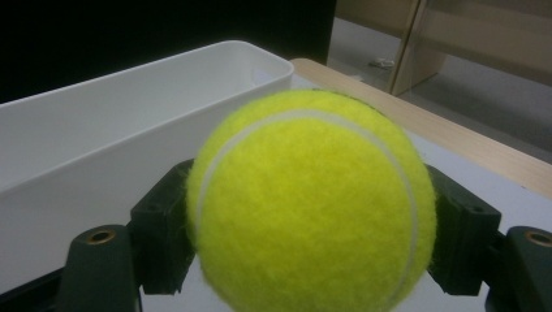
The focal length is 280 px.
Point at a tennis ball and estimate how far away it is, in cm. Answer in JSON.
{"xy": [311, 199], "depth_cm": 6.0}
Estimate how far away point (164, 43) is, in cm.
109.7
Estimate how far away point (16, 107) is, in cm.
19.7
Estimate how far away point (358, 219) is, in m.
0.060
